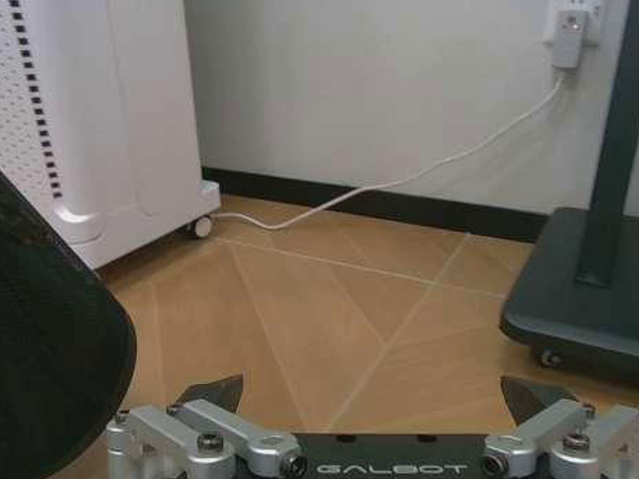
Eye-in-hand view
Q: Which is farther from the spot the photo was taken from, the spot at pixel column 549, row 46 or the spot at pixel column 145, row 393? Reply in plain English.
A: The spot at pixel column 549, row 46 sits farther back.
Q: what depth is the spot at pixel column 113, row 166 at
Measure in metres. Reply in plain English.
A: 0.807 m from the camera.
Q: Please report the distance between the lens and the spot at pixel column 321, row 286. Measure in metres. Reply in plain English.
A: About 0.867 m from the camera.
Q: distance camera the spot at pixel column 322, row 288
Measure in metres. Reply in plain English.
A: It's about 0.862 m away.
Q: How far back from the lens is the spot at pixel column 41, row 186 (metres)? Reply in plain English.
A: About 0.760 m.
Q: camera to the spot at pixel column 87, row 50 distance pls
Measure in metres. Reply in plain English.
A: Maybe 0.738 m.
Q: If you measured straight from the spot at pixel column 41, row 186 to the spot at pixel column 322, row 288 with a ruler, what would you get (metres)? Reply in plain English.
A: Just about 0.424 m.
Q: What distance is there between the spot at pixel column 145, row 393 and the spot at pixel column 321, row 286 (metres)? Reply in plain English.
A: It comes to 0.329 m.
